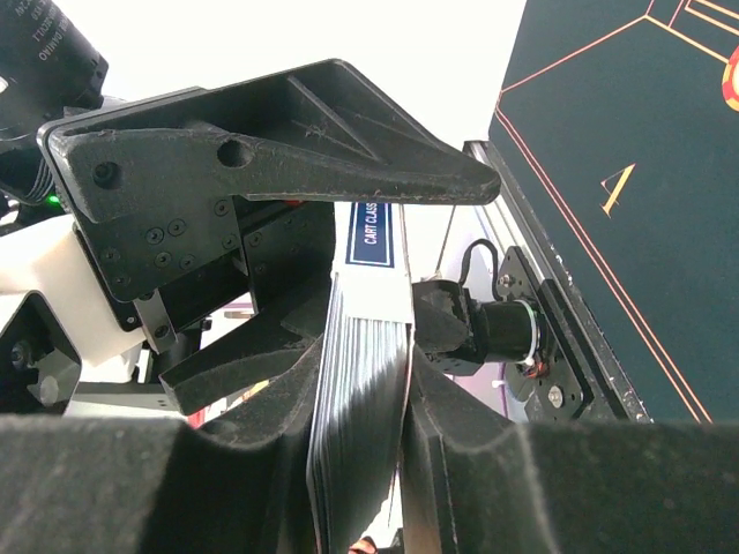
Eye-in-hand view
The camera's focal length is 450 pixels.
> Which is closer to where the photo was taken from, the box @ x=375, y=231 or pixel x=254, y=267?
the box @ x=375, y=231
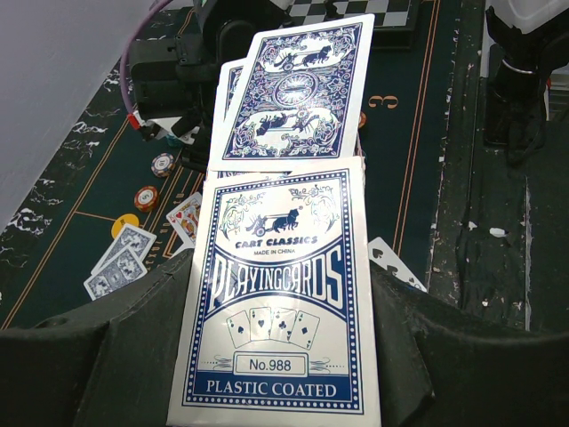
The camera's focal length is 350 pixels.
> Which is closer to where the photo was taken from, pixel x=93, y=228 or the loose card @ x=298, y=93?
the loose card @ x=298, y=93
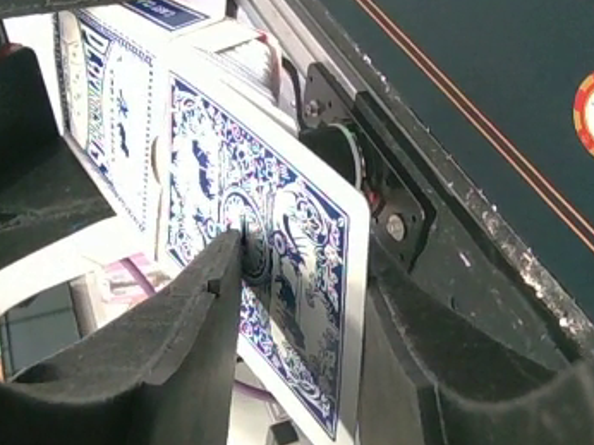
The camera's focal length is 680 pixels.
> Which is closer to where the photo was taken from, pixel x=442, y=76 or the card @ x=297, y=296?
the card @ x=297, y=296
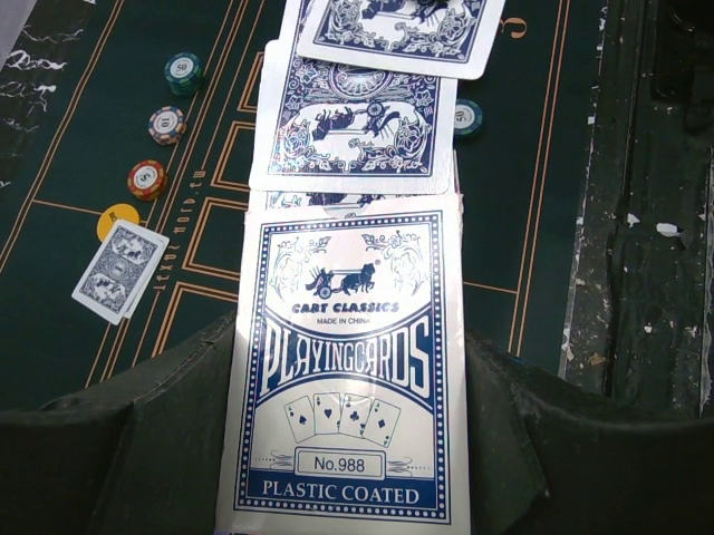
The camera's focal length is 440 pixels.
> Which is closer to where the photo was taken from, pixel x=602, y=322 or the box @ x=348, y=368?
the box @ x=348, y=368
